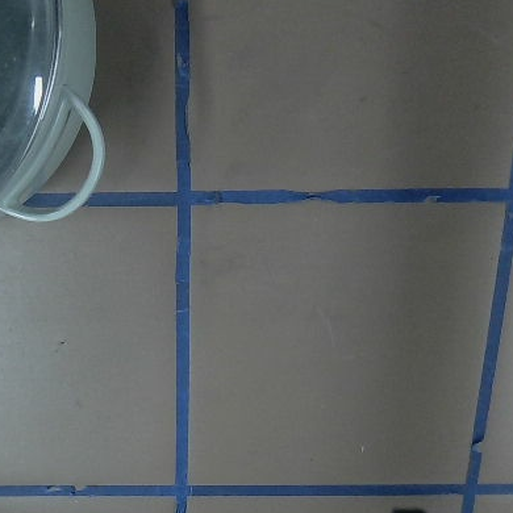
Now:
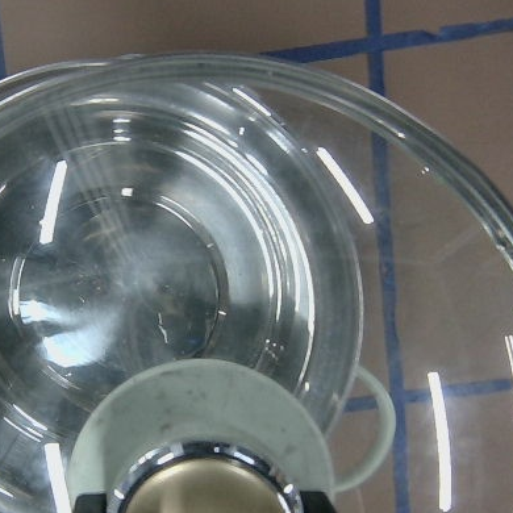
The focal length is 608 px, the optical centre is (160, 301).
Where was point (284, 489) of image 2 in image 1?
moved
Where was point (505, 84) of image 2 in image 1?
out of view
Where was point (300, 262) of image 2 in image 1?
out of view
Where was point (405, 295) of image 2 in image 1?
[197, 91]
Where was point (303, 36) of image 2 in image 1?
out of view
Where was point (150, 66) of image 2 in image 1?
out of view
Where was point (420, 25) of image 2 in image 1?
out of view
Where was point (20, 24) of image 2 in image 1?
out of view
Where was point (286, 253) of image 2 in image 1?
out of view
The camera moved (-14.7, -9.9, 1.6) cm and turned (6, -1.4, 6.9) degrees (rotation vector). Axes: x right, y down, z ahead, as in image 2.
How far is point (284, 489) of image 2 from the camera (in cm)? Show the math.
Same point in image 1: it moved, so can't triangulate
Estimated depth ≈ 13.6 cm
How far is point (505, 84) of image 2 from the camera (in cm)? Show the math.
Same point in image 1: out of view, so can't triangulate
Estimated depth ≈ 39.2 cm
